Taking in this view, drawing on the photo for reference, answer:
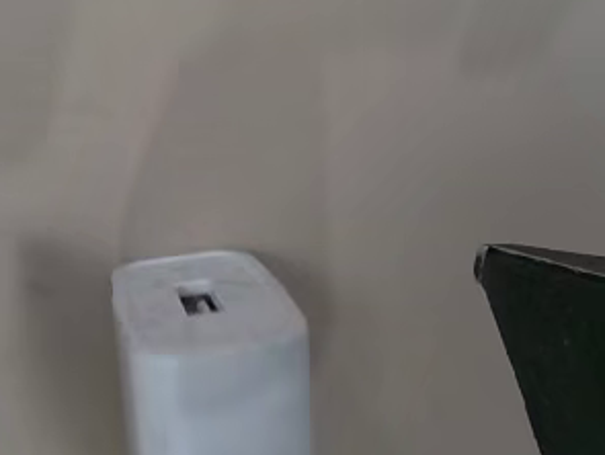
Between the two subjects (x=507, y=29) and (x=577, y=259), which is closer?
(x=577, y=259)

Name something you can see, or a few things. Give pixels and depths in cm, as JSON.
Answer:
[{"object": "white charger", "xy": [216, 408], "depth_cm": 9.2}]

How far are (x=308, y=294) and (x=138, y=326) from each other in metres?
0.038

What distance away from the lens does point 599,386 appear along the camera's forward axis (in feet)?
0.279

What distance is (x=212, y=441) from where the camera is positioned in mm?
93

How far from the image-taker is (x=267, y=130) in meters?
0.121

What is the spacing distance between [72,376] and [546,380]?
0.216 feet

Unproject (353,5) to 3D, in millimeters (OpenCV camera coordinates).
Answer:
(7, -32, 119)

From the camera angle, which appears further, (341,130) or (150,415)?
(341,130)

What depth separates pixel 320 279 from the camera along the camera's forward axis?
5.06 inches

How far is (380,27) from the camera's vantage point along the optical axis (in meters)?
0.121

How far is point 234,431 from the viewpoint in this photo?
0.307 feet

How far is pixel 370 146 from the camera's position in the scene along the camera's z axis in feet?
0.413

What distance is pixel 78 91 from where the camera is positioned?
110 millimetres

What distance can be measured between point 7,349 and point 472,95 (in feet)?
0.263

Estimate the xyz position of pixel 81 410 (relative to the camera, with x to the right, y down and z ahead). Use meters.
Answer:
(-0.034, 0.028, 0.121)

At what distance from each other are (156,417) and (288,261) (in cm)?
4.3
